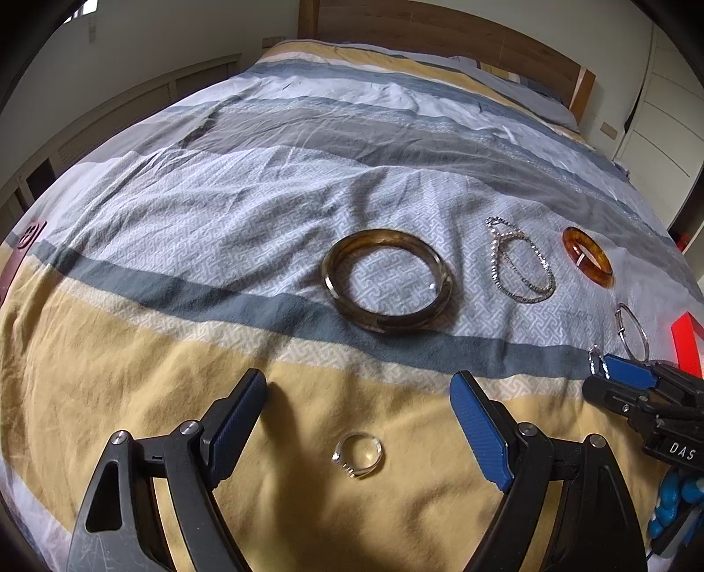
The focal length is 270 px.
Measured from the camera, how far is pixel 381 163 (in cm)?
24.4

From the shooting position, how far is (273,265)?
0.153 m

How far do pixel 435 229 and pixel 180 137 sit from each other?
0.362m

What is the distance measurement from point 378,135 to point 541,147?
47.6cm

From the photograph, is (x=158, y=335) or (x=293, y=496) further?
(x=158, y=335)

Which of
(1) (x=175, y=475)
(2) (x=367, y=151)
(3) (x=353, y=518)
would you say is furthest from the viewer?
(2) (x=367, y=151)

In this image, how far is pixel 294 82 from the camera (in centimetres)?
52.3

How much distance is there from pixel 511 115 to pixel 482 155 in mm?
683

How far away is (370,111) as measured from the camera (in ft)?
1.198

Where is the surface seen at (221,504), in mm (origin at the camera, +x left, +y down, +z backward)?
(57, 85, -78)

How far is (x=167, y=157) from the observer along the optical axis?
226mm

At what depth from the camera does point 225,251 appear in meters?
0.154

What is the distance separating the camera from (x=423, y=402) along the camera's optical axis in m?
0.118

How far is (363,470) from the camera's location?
9.5 cm

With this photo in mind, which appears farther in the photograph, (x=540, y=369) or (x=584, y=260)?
(x=584, y=260)

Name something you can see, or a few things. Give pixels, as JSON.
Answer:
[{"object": "small ring", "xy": [357, 456]}]

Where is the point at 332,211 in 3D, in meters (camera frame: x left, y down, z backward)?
(0.018, -0.063, -0.185)

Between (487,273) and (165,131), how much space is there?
0.495 metres
